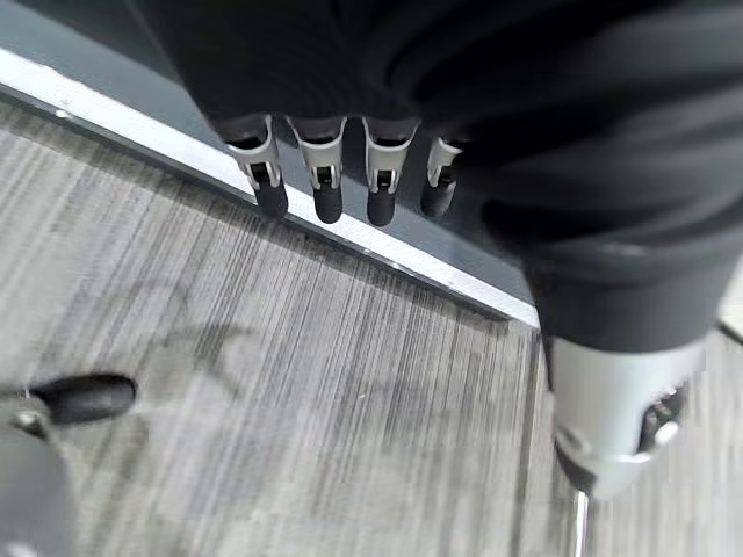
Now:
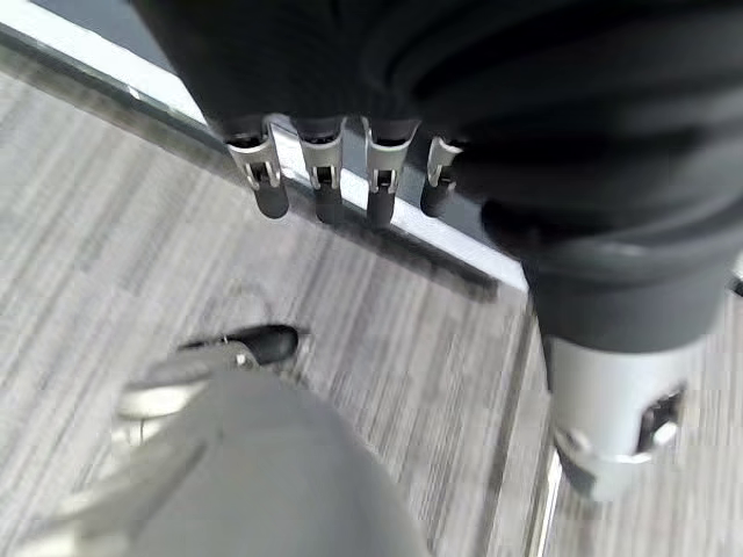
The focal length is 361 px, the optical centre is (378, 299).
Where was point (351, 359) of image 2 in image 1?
[398, 399]
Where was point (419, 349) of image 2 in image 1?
[452, 384]
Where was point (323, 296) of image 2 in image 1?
[370, 344]
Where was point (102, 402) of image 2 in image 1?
[191, 466]
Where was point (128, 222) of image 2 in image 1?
[198, 291]
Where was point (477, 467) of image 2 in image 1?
[506, 483]
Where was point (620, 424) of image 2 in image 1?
on the gripper
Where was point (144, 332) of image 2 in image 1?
[222, 395]
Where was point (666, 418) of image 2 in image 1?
on the gripper
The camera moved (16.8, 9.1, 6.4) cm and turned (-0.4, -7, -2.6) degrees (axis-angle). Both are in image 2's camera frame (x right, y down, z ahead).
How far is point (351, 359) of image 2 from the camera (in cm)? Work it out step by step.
Match in image 1: (398, 399)
Lens distortion: small
Without the rotation = (398, 399) rotated by (0.4, 7, 2.6) degrees = (438, 399)
Disparity in x = 438 - 351 = 87 px
Pixels from centre = 438 - 378 = 60 px
Depth = (focal length × move right - pixels from centre × move ahead) / disparity = (361 × 16.8 - 60 × 6.4) / 87 = (6064.8 - 384) / 87 = 5680.8 / 87 = 65.3 cm
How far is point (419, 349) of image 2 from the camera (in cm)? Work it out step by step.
Match in image 1: (452, 384)
Lens distortion: small
Without the rotation = (452, 384) rotated by (0.4, 7, 2.6) degrees = (495, 388)
Disparity in x = 495 - 419 = 76 px
Pixels from centre = 495 - 378 = 117 px
Depth = (focal length × move right - pixels from centre × move ahead) / disparity = (361 × 16.8 - 117 × 6.4) / 76 = (6064.8 - 748.8) / 76 = 5316 / 76 = 69.9 cm
